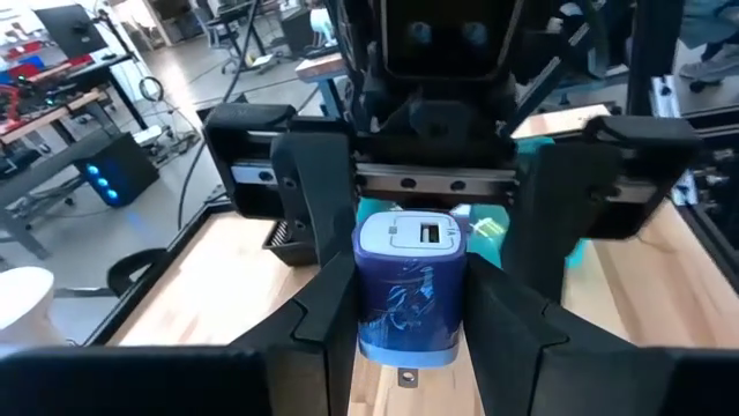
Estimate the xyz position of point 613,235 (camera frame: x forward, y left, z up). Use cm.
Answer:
(16.1, -10.5, -1.0)

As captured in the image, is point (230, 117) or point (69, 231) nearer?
point (230, 117)

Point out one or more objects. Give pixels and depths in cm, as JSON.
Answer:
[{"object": "thumb-sized lavender-blue block", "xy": [411, 288], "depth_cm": 9.0}]

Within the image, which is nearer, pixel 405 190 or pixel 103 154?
pixel 405 190

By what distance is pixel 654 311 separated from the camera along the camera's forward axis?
1.115 feet

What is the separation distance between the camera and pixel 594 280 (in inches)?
15.10

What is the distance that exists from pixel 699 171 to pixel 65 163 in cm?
361.8

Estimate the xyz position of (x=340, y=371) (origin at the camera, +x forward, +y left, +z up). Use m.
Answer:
(0.077, 0.007, -0.033)

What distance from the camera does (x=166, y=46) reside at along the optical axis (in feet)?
15.362

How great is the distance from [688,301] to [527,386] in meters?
0.382

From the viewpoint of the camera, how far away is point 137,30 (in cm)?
437.5

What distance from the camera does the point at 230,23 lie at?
485.6cm

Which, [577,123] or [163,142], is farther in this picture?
[163,142]

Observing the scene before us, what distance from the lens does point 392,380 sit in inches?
14.14

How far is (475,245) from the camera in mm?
391

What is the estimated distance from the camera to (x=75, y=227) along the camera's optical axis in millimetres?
3087

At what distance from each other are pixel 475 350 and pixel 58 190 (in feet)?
13.625
